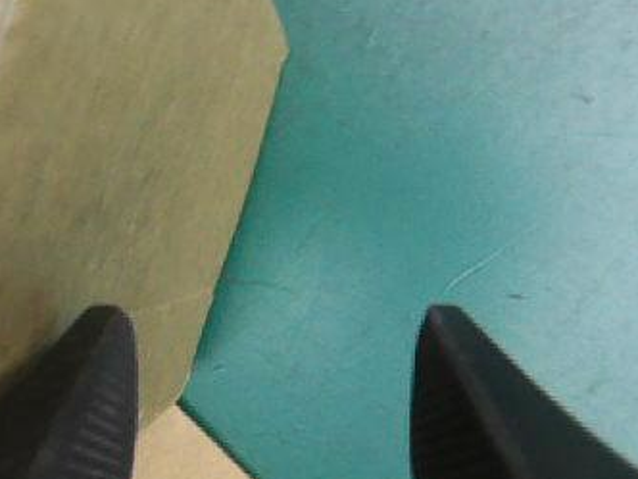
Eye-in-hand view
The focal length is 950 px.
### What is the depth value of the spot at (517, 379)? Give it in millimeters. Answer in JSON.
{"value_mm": 102}

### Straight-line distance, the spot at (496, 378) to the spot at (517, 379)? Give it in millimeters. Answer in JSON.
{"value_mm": 2}

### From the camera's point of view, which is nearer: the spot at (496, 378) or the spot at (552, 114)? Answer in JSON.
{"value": "spot at (496, 378)"}

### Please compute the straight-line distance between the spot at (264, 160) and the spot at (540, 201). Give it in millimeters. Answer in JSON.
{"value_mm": 74}

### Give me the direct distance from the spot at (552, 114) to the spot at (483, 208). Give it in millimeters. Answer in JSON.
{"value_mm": 30}

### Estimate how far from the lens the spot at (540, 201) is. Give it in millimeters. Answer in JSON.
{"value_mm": 252}

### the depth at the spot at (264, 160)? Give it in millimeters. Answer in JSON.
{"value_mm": 259}

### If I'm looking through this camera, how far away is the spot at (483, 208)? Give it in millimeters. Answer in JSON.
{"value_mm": 254}

